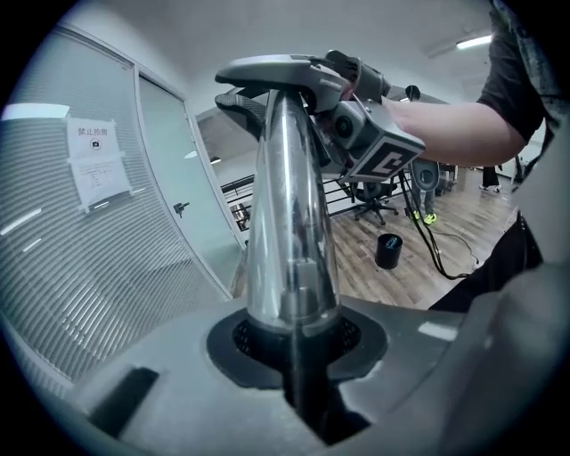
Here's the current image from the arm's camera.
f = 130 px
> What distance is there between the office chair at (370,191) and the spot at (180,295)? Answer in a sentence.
In the real scene, the office chair at (370,191) and the spot at (180,295) are separated by 2.11 m, point to point.
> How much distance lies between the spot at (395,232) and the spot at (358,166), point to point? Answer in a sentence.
The Euclidean distance from the spot at (395,232) to the spot at (358,166) measures 1.76 m.
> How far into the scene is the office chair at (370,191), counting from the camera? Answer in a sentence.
From the lens, the office chair at (370,191) is about 1.54 m away.
